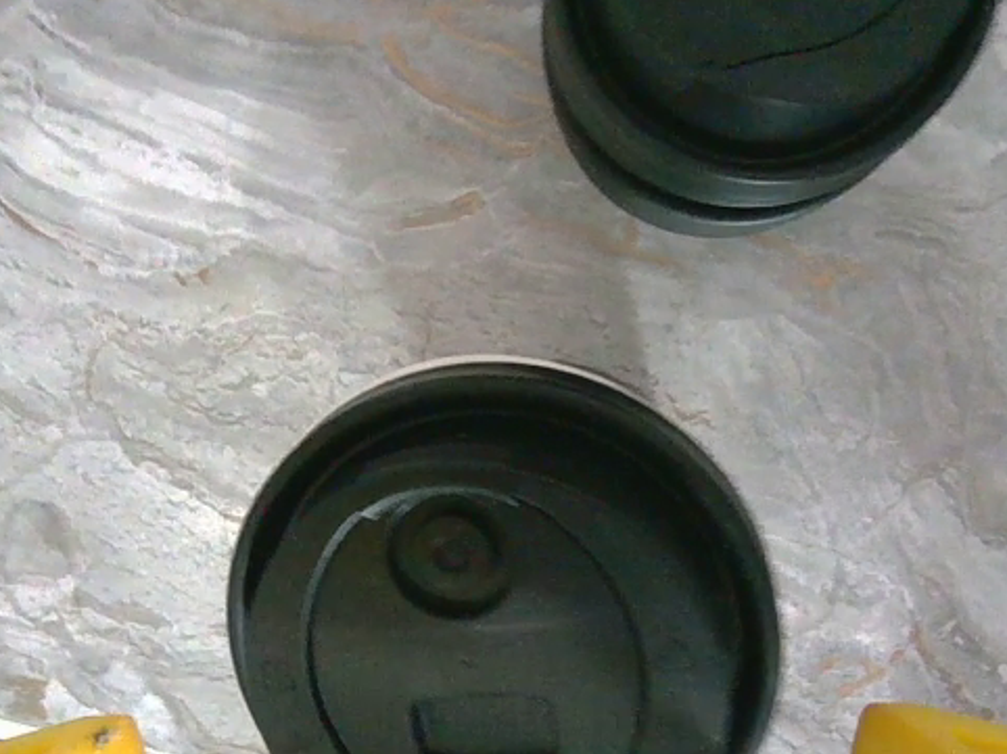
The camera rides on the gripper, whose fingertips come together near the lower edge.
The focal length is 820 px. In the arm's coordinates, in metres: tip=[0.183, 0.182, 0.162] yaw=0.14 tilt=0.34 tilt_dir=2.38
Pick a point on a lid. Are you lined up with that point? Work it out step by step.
Lid: pixel (504, 619)
Going straight down, the gripper lands at: (534, 665)
Gap right in the picture ≈ -0.004 m
Gap up in the picture ≈ 0.007 m
Picture right, in the arm's axes = (cos(yaw), sin(yaw)) = (cos(0.14), sin(0.14)) = (0.990, 0.140)
Picture up, in the arm's axes = (-sin(yaw), cos(yaw)) = (-0.140, 0.990)
Move = gap right × picture right + gap up × picture up = -0.004 × (0.990, 0.140) + 0.007 × (-0.140, 0.990) = (-0.005, 0.006) m
New position = tip + move = (0.183, 0.182) + (-0.005, 0.006) = (0.178, 0.188) m
Distance to move = √((-0.005)² + 0.006²) = 0.008 m
Lined up (within 0.02 m)? 0.008 < 0.02, so yes
